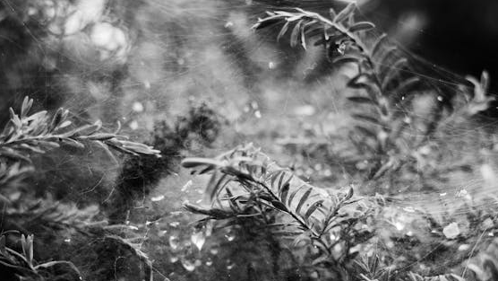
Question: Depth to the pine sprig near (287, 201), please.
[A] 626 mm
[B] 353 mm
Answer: [B]

